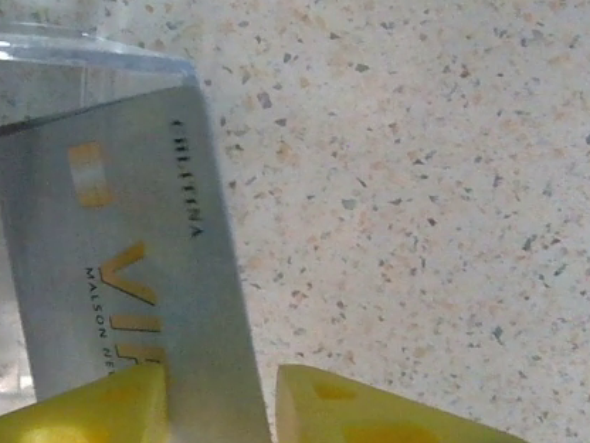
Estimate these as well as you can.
Is the gripper positioned left of the rack at pixel column 43, row 51? Write 1 for yes and 0 for no.
0
Which is it for the silver card at pixel column 126, row 222 to reach the rack at pixel column 43, row 51: farther from the camera, or closer to it?
farther
left or right: gripper position relative to the silver card at pixel column 126, row 222 in the image?
right
From the rack at pixel column 43, row 51, is the silver card at pixel column 126, row 222 down or up in the frame?
down
